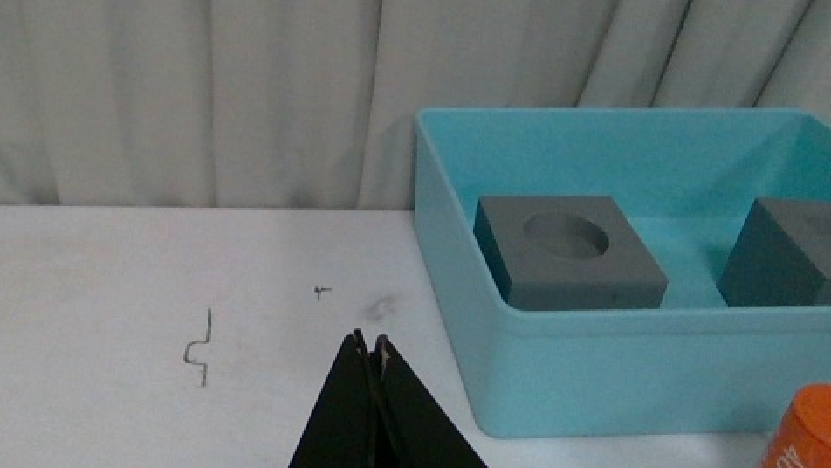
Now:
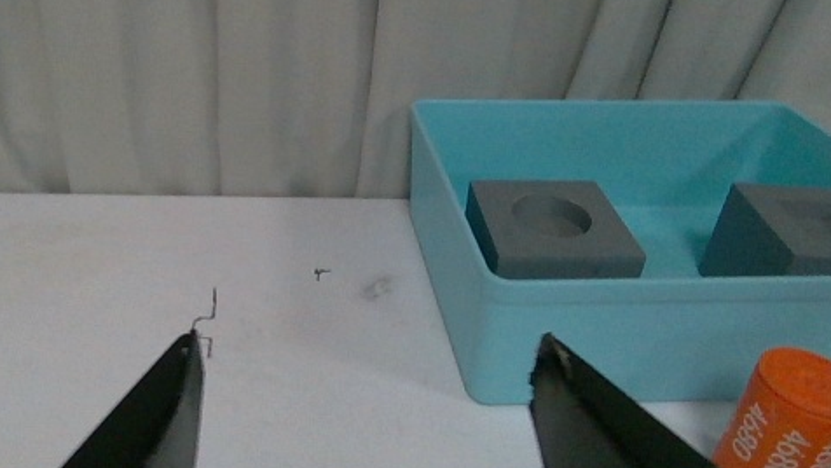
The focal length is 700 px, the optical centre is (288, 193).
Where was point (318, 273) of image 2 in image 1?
[319, 291]
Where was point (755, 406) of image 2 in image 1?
[789, 448]
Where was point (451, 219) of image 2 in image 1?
[458, 236]
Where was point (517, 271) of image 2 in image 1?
[531, 300]
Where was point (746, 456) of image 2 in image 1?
out of view
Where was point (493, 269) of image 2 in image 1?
[505, 298]
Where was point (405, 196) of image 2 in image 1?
[410, 207]
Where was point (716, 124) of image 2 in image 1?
[735, 133]
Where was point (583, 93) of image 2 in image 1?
[597, 100]
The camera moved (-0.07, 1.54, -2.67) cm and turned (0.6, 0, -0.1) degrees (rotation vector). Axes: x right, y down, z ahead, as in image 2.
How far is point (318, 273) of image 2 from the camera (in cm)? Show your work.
Match in image 1: (319, 291)
Lens distortion: small
With the camera's turn undone = (319, 291) rotated by (-0.6, 0, 0.1) degrees = (319, 299)
Parallax in y = 299 - 273 = 26 px
Pixels from centre = 299 - 193 = 106 px
Depth = (focal length * move down - pixels from centre * move ahead) / parallax = (700 * 1.54 - 106 * (-2.67)) / 26 = (1078 - (-283.02)) / 26 = 1361.02 / 26 = 52.3 cm
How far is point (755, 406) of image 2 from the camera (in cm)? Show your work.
Match in image 1: (789, 448)
Lens distortion: small
With the camera's turn undone = (789, 448) rotated by (-0.6, 0, 0.1) degrees = (790, 457)
Parallax in y = 457 - 406 = 51 px
Pixels from centre = 457 - 193 = 264 px
Depth = (focal length * move down - pixels from centre * move ahead) / parallax = (700 * 1.54 - 264 * (-2.67)) / 51 = (1078 - (-704.88)) / 51 = 1782.88 / 51 = 35.0 cm
